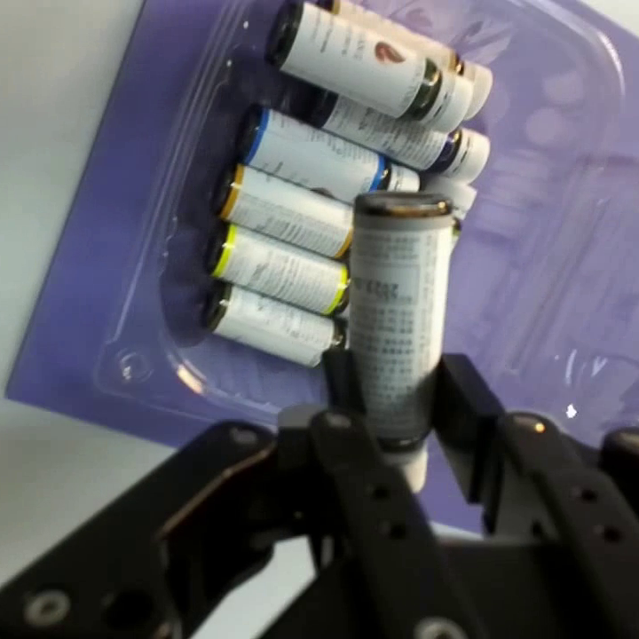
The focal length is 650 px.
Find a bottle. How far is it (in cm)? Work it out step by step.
Pixel: (401, 284)
Edge pixels: (347, 321), (443, 333)
Span in pixels = √((443 - 347)² + (333 - 321)²) = 97 px
Actual span ≈ 2.3 cm
Depth = focal length × actual span / span in pixels = 650 × 2.3 / 97 = 15.4 cm
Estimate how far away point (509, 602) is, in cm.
8.5
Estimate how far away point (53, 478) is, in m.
0.310
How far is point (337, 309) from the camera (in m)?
0.288
